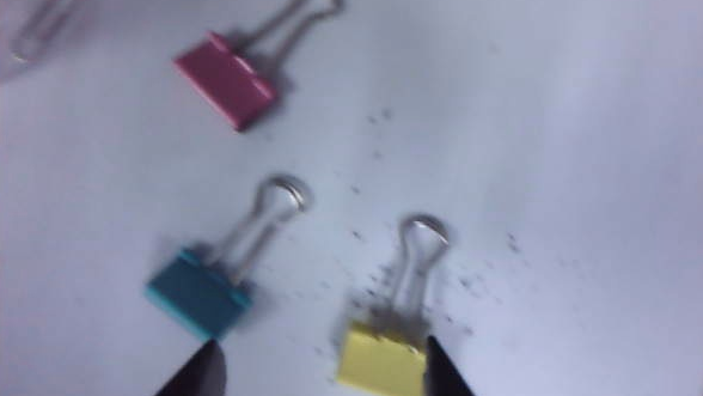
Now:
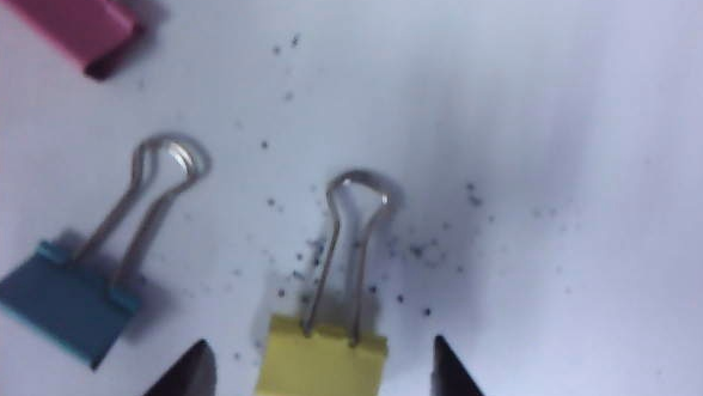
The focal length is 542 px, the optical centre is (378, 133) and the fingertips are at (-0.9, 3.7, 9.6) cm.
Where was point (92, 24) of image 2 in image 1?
[241, 91]
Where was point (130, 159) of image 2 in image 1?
[255, 191]
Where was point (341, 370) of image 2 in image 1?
[401, 368]
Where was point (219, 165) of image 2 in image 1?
[320, 202]
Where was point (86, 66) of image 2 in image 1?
[235, 122]
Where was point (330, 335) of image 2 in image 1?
[394, 341]
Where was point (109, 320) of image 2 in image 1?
[229, 313]
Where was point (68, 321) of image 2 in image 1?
[201, 310]
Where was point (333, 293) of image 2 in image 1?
[399, 309]
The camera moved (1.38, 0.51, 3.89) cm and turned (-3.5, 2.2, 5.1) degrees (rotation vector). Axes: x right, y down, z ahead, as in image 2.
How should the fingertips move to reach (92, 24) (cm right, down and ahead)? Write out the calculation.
Same point in image 1: (241, 91)
Lens distortion: small
With the camera's turn undone = (241, 91) rotated by (3.5, -2.2, -5.1) degrees = (213, 70)
Shift in x = 213 - 92 = 121 px
Pixels from centre = 213 - 378 = -165 px
Depth = (focal length * move right - pixels from centre * move ahead) / shift = (542 * 1.38 - (-165) * 3.89) / 121 = (747.96 - (-641.85)) / 121 = 1389.81 / 121 = 11.5 cm
Right of the camera = (x - centre x) * depth / focal length = (92 - 378) * 11.5 / 542 = -6.1 cm
Down from the camera = (y - centre y) * depth / focal length = (24 - 133) * 11.5 / 542 = -2.3 cm
From the fingertips = (right, down, depth) - fingertips = (-6.1, -2.3, 11.5) - (-0.9, 3.7, 9.6) = (-5.2, -6.0, 1.9) cm
Between the fingers? no
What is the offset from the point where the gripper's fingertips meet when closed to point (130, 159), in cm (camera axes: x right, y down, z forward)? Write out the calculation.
Same point in image 1: (255, 191)
Lens distortion: small
With the camera's turn undone = (255, 191) rotated by (3.5, -2.2, -5.1) degrees = (238, 170)
Shift in x = 238 - 130 = 108 px
Pixels from centre = 238 - 378 = -140 px
Depth = (focal length * move right - pixels from centre * move ahead) / shift = (542 * 1.38 - (-140) * 3.89) / 108 = (747.96 - (-544.6)) / 108 = 1292.56 / 108 = 12.0 cm
Right of the camera = (x - centre x) * depth / focal length = (130 - 378) * 12.0 / 542 = -5.5 cm
Down from the camera = (y - centre y) * depth / focal length = (159 - 133) * 12.0 / 542 = 0.6 cm
From the fingertips = (right, down, depth) - fingertips = (-5.5, 0.6, 12.0) - (-0.9, 3.7, 9.6) = (-4.6, -3.1, 2.4) cm
Between the fingers? no
